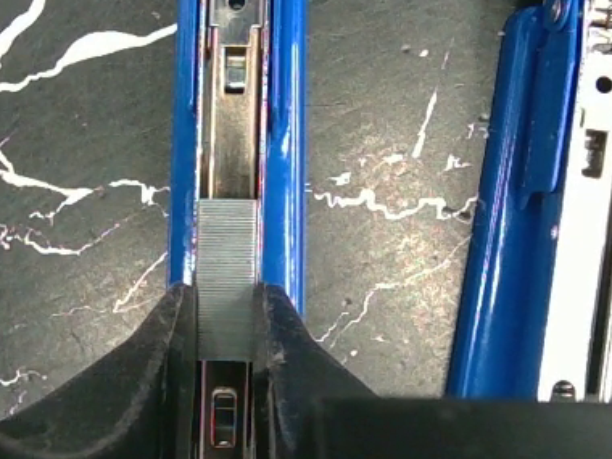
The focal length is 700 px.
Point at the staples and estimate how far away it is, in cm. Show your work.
Pixel: (229, 261)
Edges: (222, 359), (229, 198)
Apparent span = sqrt((229 - 222)^2 + (359 - 198)^2) = 161 px
Real span ≈ 3.4 cm
Depth = focal length * real span / apparent span = 700 * 3.4 / 161 = 14.8 cm
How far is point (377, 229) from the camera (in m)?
0.183
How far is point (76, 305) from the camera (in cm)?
18.7
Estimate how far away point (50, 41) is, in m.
0.186
